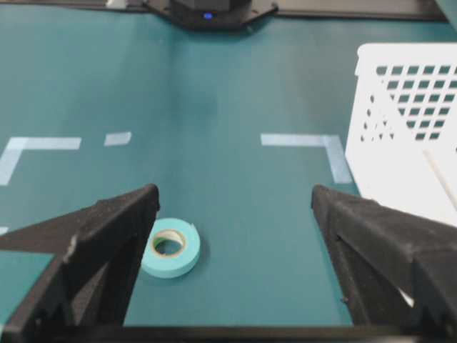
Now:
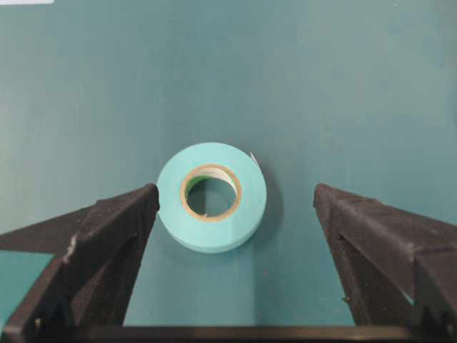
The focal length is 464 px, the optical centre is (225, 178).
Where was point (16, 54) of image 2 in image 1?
[52, 173]
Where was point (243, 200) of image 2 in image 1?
[186, 246]
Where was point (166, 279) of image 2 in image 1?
[139, 293]
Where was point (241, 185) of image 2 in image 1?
[186, 238]
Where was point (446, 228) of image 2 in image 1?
on the gripper
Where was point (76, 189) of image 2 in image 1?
hidden
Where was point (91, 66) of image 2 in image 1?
[98, 180]
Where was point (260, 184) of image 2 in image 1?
[197, 238]
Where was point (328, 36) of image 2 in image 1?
[240, 166]
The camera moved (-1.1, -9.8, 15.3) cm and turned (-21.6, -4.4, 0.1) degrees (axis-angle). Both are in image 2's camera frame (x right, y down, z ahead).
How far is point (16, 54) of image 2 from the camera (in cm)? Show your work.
Same point in image 1: (52, 173)
Lens distortion: small
Corrected for the turn = (52, 173) rotated by (21.6, 4.4, -0.1) degrees = (80, -9)
Shift in x = 80 − 16 = 64 px
Pixels from centre = 80 − 225 = -145 px
Depth = (focal length × move right − pixels from centre × move ahead) / shift = (464 × (-1.1) − (-145) × 15.3) / 64 = (-510.4 − (-2218.5)) / 64 = 1708.1 / 64 = 26.7 cm
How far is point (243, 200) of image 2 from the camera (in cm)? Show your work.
Same point in image 1: (186, 246)
Lens distortion: small
Corrected for the turn = (186, 246) rotated by (21.6, 4.4, -0.1) degrees = (222, 69)
Shift in y = 69 − 200 = -131 px
Pixels from centre = 69 − 178 = -109 px
Depth = (focal length × move down − pixels from centre × move ahead) / shift = (464 × (-9.8) − (-109) × 15.3) / (-131) = (-4547.2 − (-1667.7)) / (-131) = -2879.5 / (-131) = 22.0 cm
